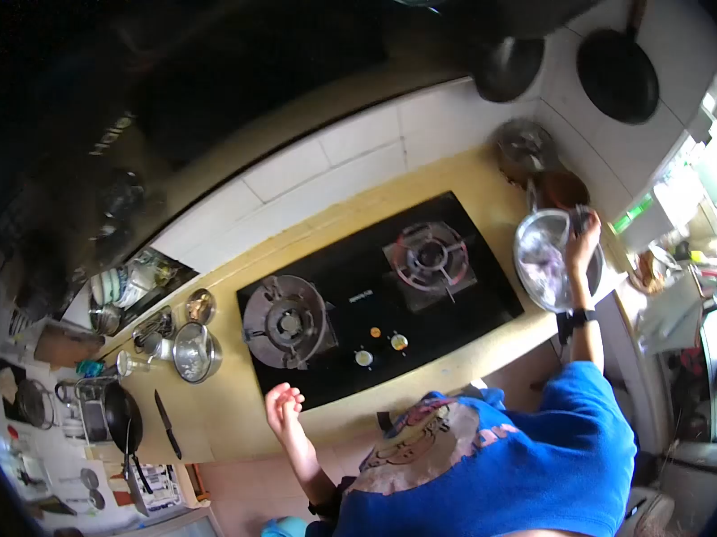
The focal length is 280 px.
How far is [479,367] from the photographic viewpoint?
0.599m

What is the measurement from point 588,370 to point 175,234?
94.5 centimetres

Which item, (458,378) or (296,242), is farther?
(296,242)

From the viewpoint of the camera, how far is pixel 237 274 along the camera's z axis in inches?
33.28

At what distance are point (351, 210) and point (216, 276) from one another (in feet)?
1.650

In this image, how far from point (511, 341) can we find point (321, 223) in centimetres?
62.6

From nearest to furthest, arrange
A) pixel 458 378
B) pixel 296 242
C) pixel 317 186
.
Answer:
1. pixel 458 378
2. pixel 317 186
3. pixel 296 242

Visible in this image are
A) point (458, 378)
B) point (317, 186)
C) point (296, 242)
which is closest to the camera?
point (458, 378)

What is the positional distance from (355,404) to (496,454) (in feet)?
1.643

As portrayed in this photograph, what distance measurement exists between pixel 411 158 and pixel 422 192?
11.0cm

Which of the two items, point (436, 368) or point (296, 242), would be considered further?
point (296, 242)

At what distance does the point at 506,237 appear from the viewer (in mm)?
712

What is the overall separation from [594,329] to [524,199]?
524 millimetres

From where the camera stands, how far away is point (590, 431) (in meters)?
0.158

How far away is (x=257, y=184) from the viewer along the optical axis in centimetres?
61.7

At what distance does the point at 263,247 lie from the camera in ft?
2.700

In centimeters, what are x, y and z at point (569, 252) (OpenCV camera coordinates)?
(43.6, -3.3, 44.8)

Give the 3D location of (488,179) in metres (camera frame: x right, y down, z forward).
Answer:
(0.398, -0.276, 0.753)

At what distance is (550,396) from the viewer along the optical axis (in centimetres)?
27.5

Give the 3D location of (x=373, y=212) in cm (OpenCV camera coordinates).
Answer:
(4.2, -16.5, 80.5)

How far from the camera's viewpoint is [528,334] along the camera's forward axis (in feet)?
1.941

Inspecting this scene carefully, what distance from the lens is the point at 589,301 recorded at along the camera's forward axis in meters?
0.400

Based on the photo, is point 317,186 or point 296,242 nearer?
point 317,186
